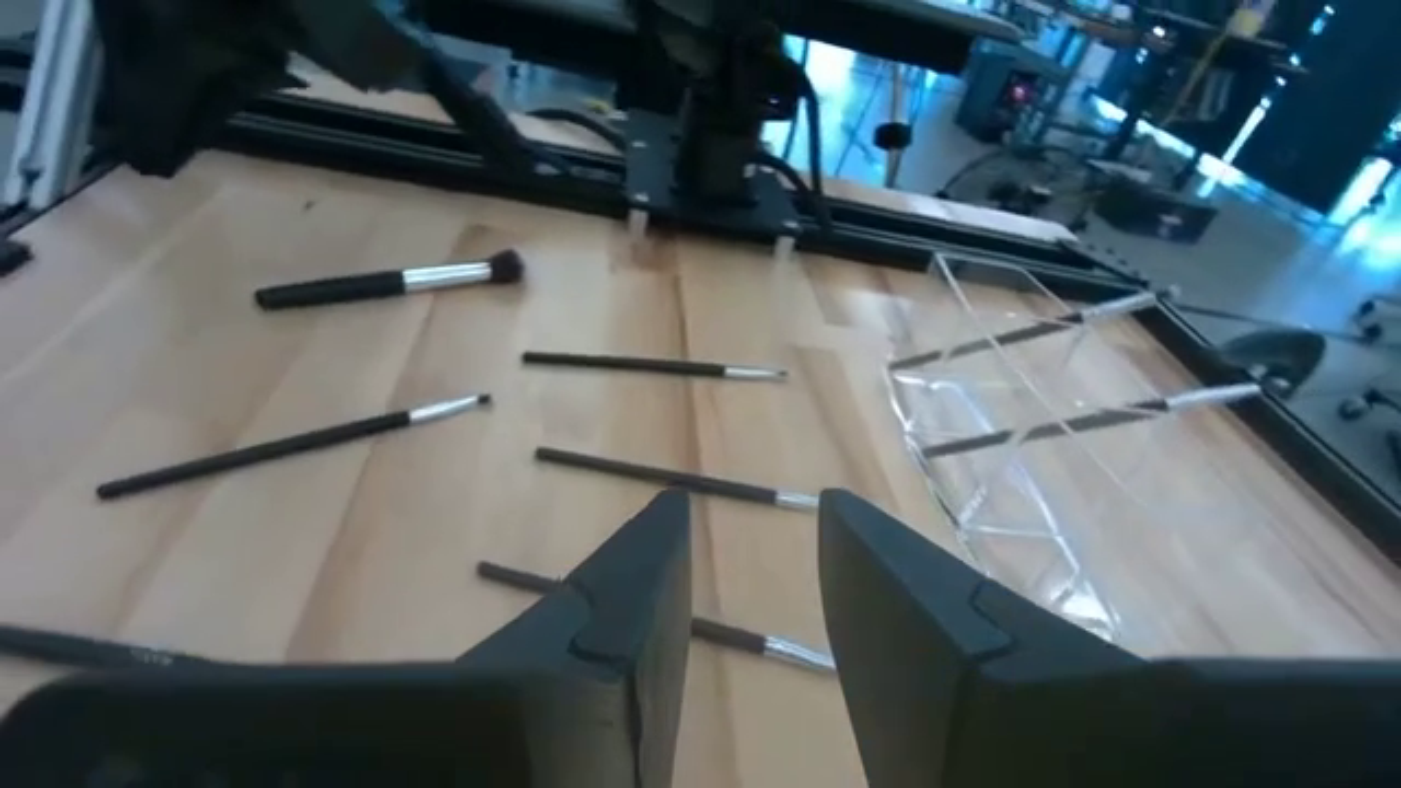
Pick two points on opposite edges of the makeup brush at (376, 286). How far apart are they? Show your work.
Physical span: about 13.0 cm
Endpoints: (258, 305), (522, 264)
Apparent span = sqrt((522 - 258)^2 + (305 - 264)^2) = 267 px
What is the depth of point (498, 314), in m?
0.373
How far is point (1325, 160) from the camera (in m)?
3.944
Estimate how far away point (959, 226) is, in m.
0.595
